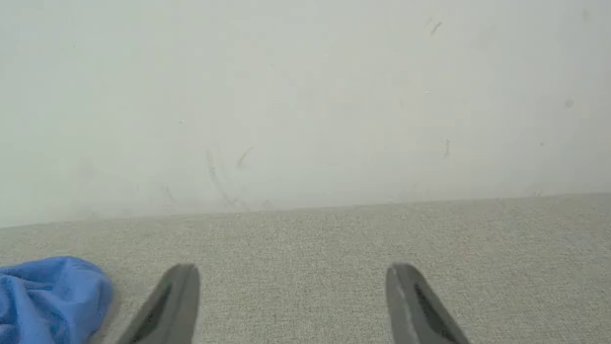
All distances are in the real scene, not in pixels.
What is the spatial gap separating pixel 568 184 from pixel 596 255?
24.9 cm

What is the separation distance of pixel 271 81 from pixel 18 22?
24.9 cm

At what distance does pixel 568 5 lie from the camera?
1.547 ft

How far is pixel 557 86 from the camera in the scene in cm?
51.2

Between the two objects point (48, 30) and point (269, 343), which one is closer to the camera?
point (269, 343)

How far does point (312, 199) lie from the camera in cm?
57.9

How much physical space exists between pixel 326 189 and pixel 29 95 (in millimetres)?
332

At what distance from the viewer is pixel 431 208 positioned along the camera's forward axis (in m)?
0.431

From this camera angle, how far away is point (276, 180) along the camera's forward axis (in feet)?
1.861

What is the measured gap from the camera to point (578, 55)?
49.6cm

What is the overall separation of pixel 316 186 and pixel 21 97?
328 millimetres

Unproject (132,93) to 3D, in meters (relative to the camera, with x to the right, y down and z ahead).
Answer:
(-0.179, -0.080, 0.515)

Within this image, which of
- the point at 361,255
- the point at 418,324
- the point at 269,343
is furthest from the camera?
the point at 361,255

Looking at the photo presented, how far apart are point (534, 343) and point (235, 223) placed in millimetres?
251

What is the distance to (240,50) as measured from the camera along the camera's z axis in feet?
1.618

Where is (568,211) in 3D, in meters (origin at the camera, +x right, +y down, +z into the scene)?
(0.225, 0.034, 0.414)

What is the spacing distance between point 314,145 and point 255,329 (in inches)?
11.18

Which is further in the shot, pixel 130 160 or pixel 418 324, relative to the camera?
pixel 130 160

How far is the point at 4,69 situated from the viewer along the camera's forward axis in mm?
499

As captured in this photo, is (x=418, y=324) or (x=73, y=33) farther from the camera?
(x=73, y=33)

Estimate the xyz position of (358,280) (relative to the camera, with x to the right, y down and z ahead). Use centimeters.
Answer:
(3.6, 7.5, 33.0)

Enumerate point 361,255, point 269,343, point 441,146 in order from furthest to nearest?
point 441,146 > point 361,255 > point 269,343

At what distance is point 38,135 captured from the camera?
1.761 ft
